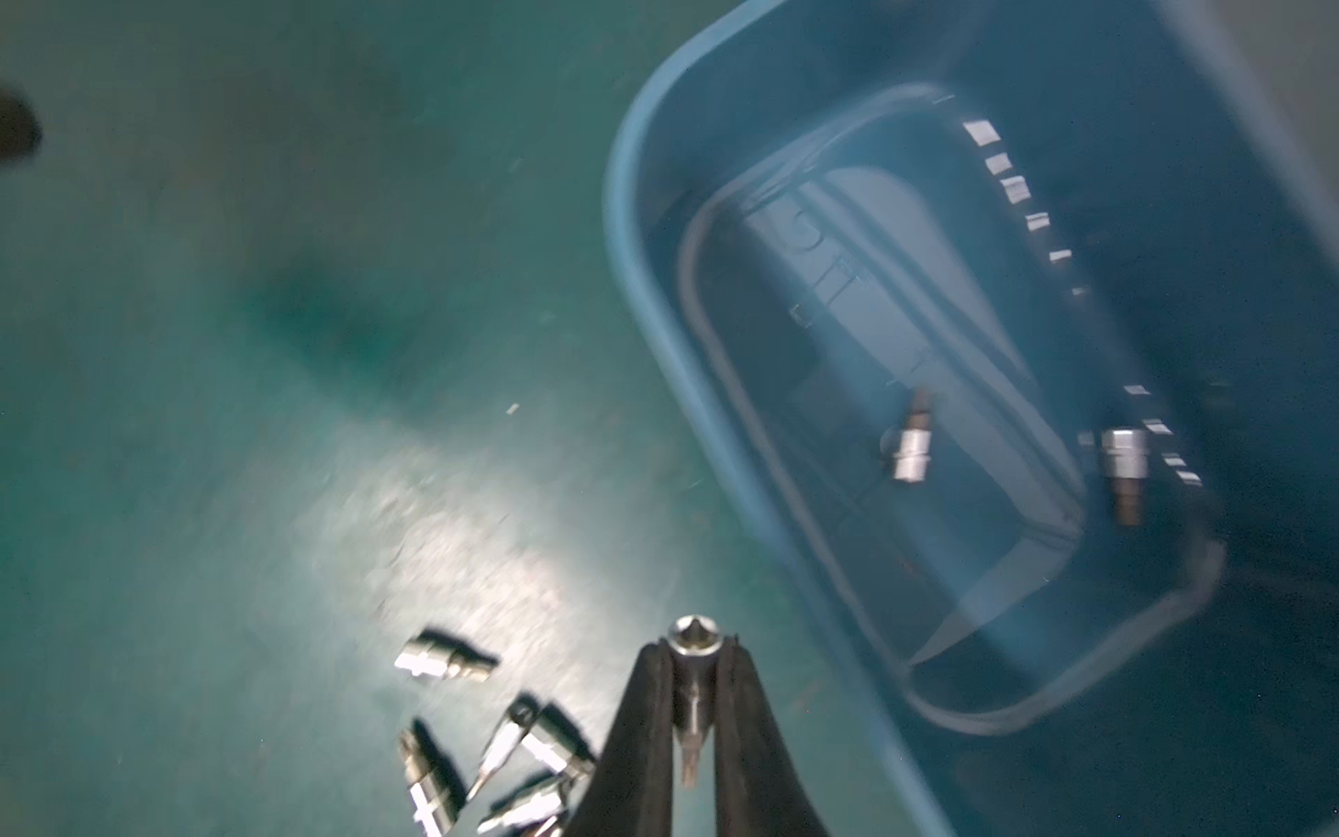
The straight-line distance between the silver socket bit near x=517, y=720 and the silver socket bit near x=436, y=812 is 2 inches.
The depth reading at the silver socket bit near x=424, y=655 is 7 inches.
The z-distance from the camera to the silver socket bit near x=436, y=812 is 7 inches.
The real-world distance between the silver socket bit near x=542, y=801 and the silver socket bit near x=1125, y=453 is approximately 10 inches.
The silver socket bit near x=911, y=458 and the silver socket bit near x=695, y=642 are 5 inches apart.
